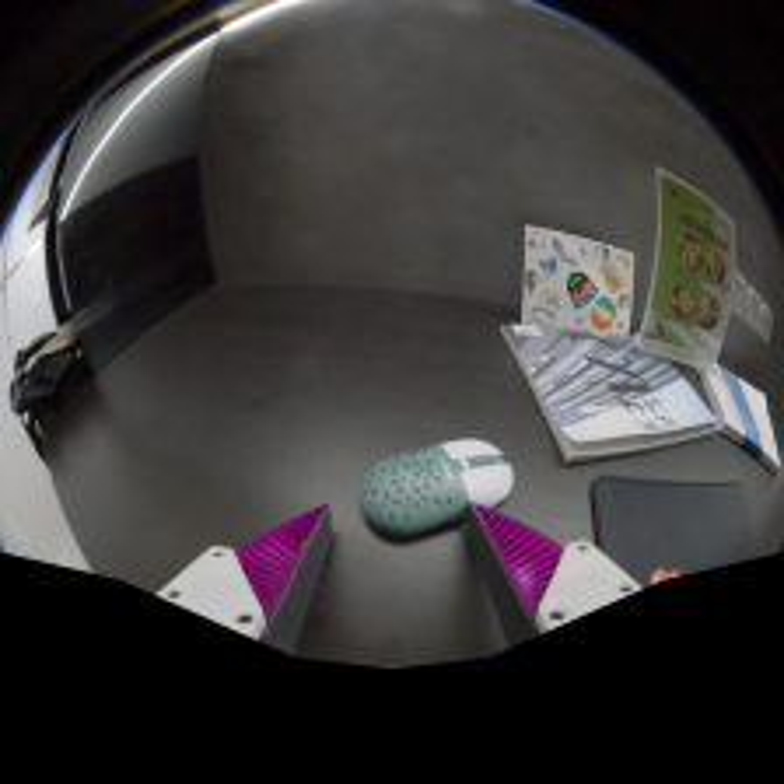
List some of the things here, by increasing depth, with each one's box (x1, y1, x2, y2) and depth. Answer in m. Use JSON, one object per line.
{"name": "green and white computer mouse", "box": [360, 438, 514, 536], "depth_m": 0.188}
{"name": "white magazine", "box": [500, 326, 721, 462], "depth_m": 0.273}
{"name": "white magazine", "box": [522, 224, 634, 336], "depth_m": 0.380}

